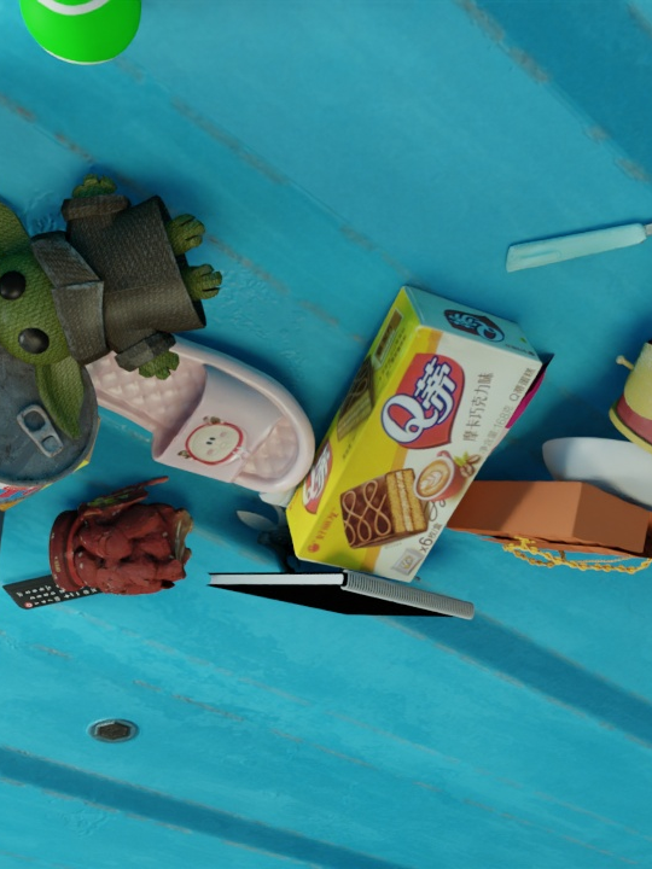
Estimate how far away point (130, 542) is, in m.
0.896
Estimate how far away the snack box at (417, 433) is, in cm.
87.7
